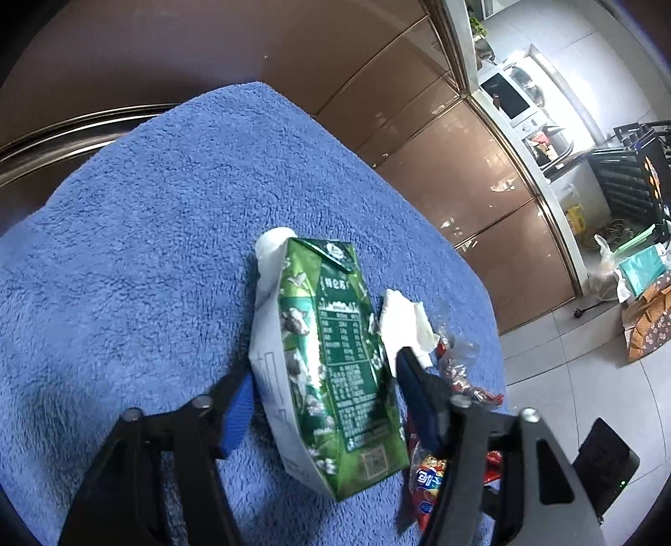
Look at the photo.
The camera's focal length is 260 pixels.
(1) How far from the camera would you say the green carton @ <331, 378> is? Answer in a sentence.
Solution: The green carton @ <331, 378> lies at roughly 91 mm from the camera.
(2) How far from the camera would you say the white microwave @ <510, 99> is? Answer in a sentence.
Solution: The white microwave @ <510, 99> lies at roughly 863 mm from the camera.
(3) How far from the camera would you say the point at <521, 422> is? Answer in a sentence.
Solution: The point at <521, 422> lies at roughly 57 mm from the camera.
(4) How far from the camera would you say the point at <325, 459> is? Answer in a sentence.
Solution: The point at <325, 459> lies at roughly 74 mm from the camera.
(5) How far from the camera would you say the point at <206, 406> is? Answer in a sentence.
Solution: The point at <206, 406> lies at roughly 70 mm from the camera.
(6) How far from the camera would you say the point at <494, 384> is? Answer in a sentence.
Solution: The point at <494, 384> lies at roughly 312 mm from the camera.
